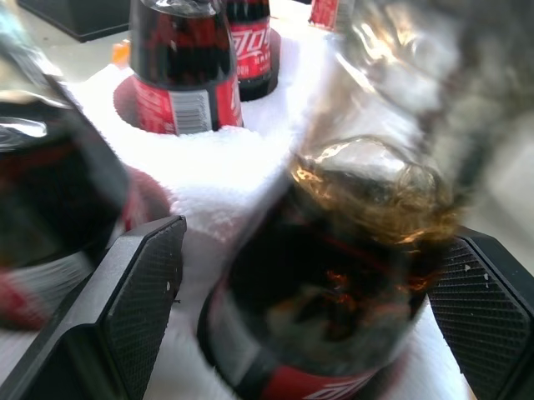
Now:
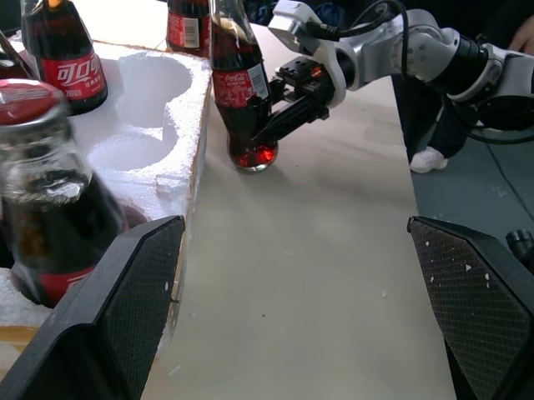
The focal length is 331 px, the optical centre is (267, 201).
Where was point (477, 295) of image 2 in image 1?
on the gripper
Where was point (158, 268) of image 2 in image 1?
on the gripper
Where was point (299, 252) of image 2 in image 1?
hidden
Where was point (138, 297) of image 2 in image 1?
on the gripper
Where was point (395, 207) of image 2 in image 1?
out of view
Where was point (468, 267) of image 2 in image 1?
on the gripper
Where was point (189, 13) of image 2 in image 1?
out of view
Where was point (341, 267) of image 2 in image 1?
out of view
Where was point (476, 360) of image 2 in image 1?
on the gripper
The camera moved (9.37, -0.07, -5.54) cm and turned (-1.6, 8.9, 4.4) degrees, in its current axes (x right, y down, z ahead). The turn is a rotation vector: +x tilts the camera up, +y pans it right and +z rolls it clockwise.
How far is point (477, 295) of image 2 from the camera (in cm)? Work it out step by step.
Match in image 1: it moves with the camera, so can't triangulate
Depth ≈ 7.0 cm
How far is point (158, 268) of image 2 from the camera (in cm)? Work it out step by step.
Match in image 1: it moves with the camera, so can't triangulate
Depth ≈ 8.2 cm
